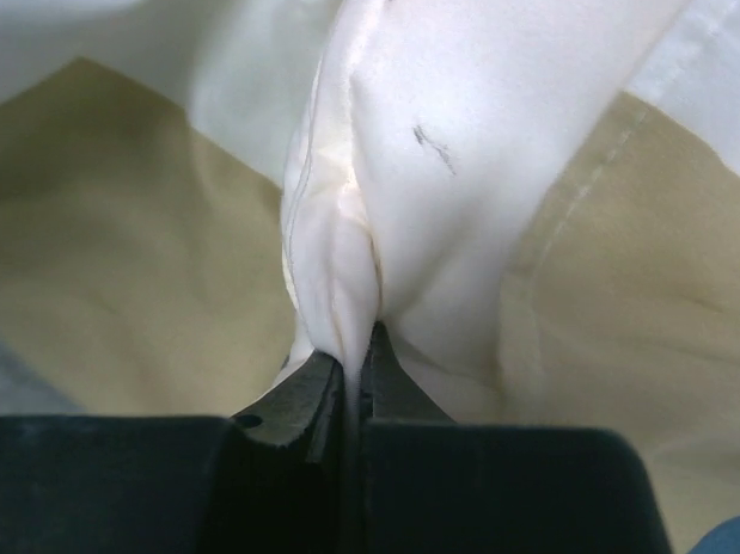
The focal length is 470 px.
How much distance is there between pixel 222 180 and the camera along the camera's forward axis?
18.9cm

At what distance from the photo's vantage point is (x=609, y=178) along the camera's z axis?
6.06 inches

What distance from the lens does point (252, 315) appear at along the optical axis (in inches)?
8.09

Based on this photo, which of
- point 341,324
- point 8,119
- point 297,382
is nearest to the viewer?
point 297,382

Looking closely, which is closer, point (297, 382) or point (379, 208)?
point (297, 382)

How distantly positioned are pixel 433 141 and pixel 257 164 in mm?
77

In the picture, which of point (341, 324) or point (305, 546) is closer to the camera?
point (305, 546)

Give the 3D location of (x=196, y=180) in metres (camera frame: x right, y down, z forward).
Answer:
(-0.070, -0.039, 0.191)

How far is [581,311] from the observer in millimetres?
161

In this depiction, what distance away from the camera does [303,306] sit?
127 millimetres

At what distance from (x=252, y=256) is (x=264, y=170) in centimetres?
3.6

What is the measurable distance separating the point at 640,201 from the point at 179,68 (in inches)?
6.92

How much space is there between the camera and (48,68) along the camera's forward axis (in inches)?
7.18

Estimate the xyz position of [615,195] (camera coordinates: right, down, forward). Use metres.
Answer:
(0.082, -0.027, 0.155)

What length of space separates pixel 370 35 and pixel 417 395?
111mm

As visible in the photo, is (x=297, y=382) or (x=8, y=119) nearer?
(x=297, y=382)

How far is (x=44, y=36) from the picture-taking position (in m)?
0.179

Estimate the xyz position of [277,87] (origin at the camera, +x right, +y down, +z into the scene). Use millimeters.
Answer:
(-35, -71, 176)

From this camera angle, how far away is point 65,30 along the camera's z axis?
17.8 centimetres

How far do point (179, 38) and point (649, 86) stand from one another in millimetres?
169

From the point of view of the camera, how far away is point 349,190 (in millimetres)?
143

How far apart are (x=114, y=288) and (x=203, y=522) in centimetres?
20.0

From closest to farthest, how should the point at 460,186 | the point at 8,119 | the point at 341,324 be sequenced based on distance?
the point at 341,324
the point at 460,186
the point at 8,119
